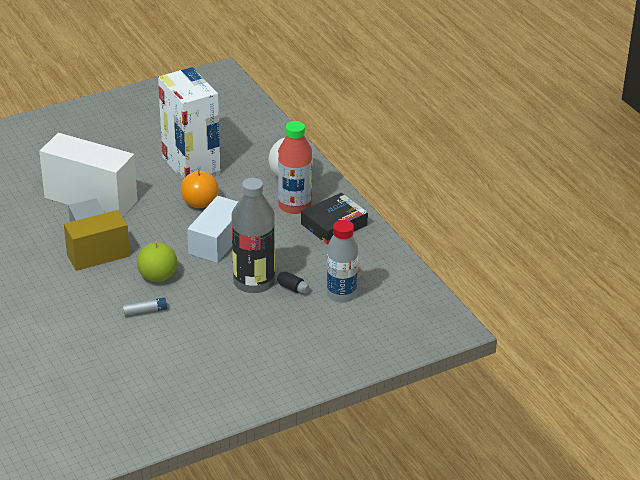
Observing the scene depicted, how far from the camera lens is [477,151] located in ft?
13.507

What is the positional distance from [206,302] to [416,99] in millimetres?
1968

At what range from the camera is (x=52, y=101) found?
427.6 cm

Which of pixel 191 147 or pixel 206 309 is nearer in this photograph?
pixel 206 309

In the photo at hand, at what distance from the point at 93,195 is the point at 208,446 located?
22.20 inches

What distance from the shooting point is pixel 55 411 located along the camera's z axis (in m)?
2.252

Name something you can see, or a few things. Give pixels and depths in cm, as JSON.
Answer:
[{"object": "plug", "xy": [292, 282], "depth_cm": 245.2}, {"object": "battery", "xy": [144, 306], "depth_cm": 241.0}]

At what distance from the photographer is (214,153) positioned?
8.777 ft

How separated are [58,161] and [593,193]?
69.63 inches

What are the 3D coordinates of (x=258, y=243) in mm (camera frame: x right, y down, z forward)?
(-91, 5, 2405)

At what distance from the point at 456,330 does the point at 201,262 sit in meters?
0.417

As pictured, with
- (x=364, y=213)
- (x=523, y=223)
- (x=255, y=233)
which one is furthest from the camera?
(x=523, y=223)

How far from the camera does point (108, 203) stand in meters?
2.592

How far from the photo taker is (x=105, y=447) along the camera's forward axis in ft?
7.211

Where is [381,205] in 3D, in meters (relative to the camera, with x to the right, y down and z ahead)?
(0.149, -0.084, 3.928)

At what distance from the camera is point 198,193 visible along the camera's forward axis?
2595 millimetres

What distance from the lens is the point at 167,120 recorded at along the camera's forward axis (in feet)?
8.758

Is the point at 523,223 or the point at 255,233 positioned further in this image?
the point at 523,223
